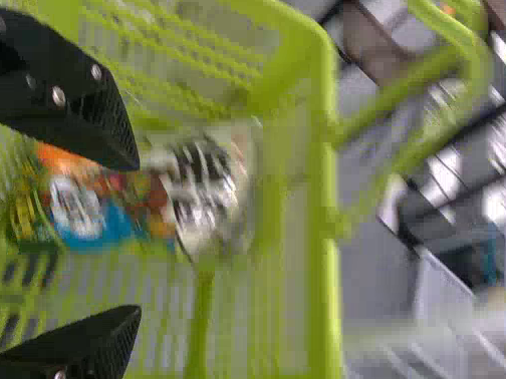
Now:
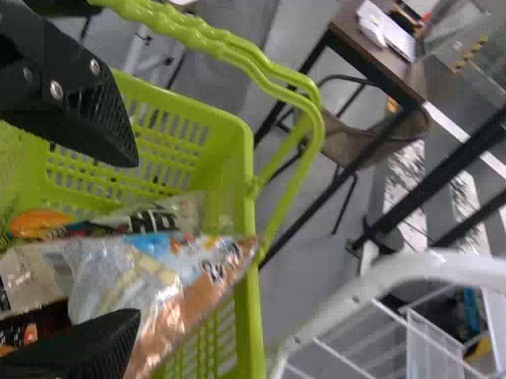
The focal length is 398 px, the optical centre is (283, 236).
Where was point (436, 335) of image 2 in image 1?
[449, 281]
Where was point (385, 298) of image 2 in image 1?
[404, 237]
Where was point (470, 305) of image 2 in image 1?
[488, 254]
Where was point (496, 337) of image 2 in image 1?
out of view
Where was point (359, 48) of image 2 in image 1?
out of view
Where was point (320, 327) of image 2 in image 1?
[397, 346]
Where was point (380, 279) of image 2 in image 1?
[500, 322]
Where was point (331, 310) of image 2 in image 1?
[418, 334]
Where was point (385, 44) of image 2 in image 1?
out of view
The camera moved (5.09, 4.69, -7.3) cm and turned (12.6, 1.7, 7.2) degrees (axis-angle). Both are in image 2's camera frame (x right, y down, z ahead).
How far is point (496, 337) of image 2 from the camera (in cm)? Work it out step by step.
In image 1: out of view, so can't triangulate
Depth by eye ≈ 150.3 cm
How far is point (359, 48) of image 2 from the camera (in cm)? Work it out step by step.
In image 1: out of view, so can't triangulate
Depth by eye ≈ 109.7 cm
